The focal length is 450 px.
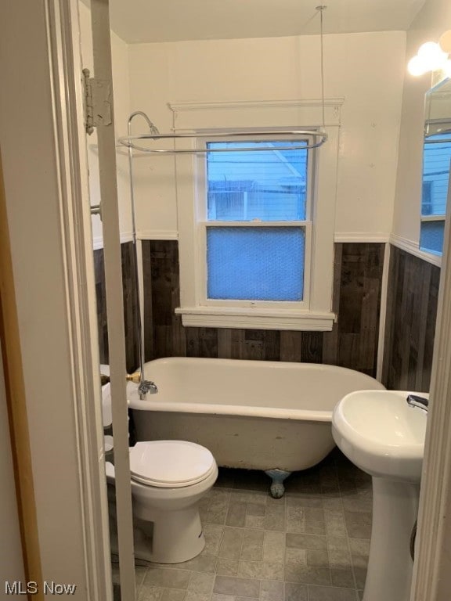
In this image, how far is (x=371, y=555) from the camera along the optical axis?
1.55 meters

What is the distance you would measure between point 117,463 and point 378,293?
7.00 ft

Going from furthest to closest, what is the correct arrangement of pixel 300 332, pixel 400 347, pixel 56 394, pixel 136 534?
pixel 300 332, pixel 400 347, pixel 136 534, pixel 56 394

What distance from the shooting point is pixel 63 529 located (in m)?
1.03

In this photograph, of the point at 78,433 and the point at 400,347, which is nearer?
the point at 78,433

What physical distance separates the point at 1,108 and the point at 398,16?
229 centimetres

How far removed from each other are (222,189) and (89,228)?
2.04m

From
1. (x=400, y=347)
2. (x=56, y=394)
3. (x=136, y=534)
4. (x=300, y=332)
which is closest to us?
(x=56, y=394)

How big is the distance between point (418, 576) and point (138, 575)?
129 centimetres

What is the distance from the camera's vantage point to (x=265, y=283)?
296 cm

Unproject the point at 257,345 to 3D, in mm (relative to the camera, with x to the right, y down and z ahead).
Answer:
(213, 302, 2990)

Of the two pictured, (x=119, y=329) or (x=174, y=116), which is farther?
(x=174, y=116)

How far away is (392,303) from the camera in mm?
2668

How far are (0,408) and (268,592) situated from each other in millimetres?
1384

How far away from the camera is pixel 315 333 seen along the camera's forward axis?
292 centimetres

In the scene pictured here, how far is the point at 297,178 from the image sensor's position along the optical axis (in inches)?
111

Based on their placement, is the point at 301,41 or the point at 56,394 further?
the point at 301,41

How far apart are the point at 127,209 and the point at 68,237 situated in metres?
1.95

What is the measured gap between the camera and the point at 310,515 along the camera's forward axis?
2.21 m

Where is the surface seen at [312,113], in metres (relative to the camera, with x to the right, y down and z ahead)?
(0.52, -1.12, 2.67)

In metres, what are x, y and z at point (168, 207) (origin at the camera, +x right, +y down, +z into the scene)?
(-0.37, -0.61, 2.91)

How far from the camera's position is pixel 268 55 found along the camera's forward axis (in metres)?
2.64

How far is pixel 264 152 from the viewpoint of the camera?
2805 mm
